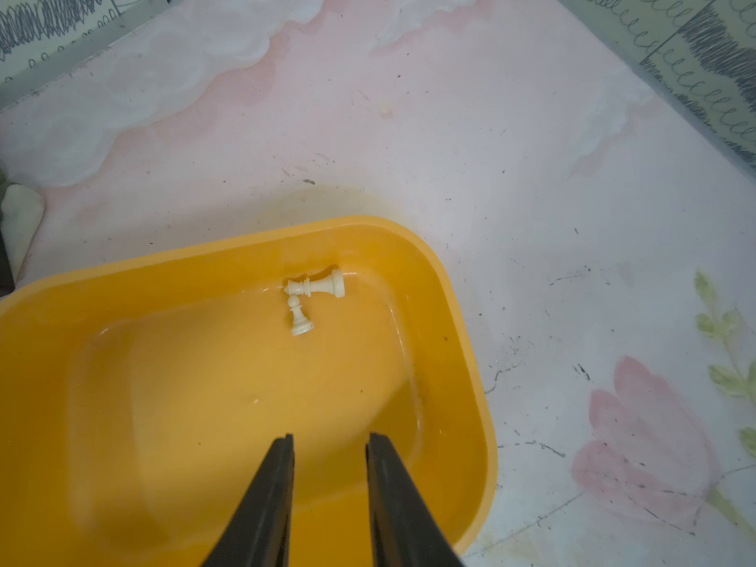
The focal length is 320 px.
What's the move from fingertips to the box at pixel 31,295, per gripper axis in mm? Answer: left: 143, up: 12, forward: 70
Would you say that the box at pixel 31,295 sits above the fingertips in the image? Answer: yes
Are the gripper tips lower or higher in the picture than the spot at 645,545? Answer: higher
